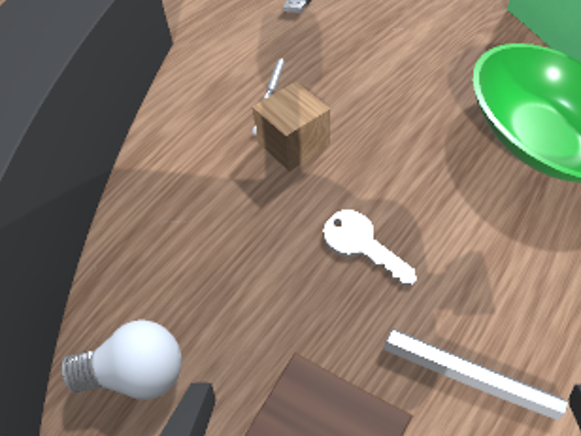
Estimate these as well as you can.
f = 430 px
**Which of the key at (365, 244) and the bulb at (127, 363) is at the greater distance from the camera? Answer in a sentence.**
From the camera's viewpoint, the farther of the key at (365, 244) and the bulb at (127, 363) is the key.

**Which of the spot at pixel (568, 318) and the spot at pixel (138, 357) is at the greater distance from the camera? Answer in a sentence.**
From the camera's viewpoint, the farther of the spot at pixel (568, 318) and the spot at pixel (138, 357) is the spot at pixel (568, 318).

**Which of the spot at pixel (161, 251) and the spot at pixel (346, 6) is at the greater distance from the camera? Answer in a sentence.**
From the camera's viewpoint, the farther of the spot at pixel (161, 251) and the spot at pixel (346, 6) is the spot at pixel (346, 6).

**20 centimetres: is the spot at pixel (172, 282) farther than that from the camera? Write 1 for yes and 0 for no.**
0

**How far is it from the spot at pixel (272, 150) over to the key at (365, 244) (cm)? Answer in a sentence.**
Between the spot at pixel (272, 150) and the key at (365, 244), the distance is 6.1 centimetres.

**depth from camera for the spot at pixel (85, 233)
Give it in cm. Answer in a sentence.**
The scene depth at the spot at pixel (85, 233) is 18.2 centimetres.

